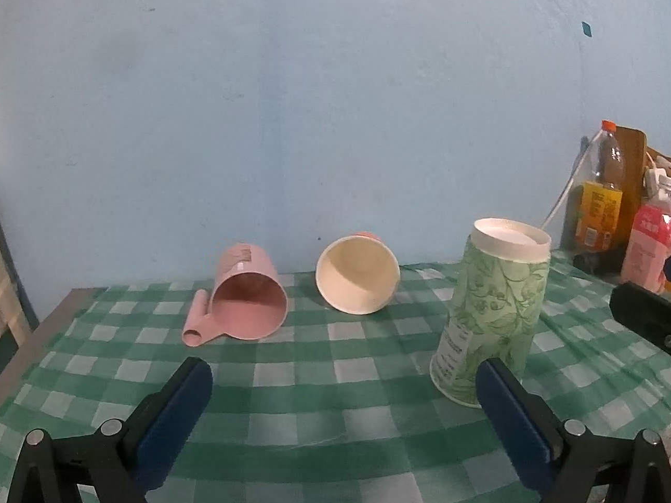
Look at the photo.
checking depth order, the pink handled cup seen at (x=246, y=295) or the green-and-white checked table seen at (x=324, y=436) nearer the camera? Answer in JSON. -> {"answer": "green-and-white checked table"}
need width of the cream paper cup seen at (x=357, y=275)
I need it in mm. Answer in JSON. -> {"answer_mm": 91}
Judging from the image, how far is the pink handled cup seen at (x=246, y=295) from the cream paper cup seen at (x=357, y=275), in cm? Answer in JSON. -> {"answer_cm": 13.4}
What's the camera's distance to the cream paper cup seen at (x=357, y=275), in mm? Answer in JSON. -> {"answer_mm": 378}
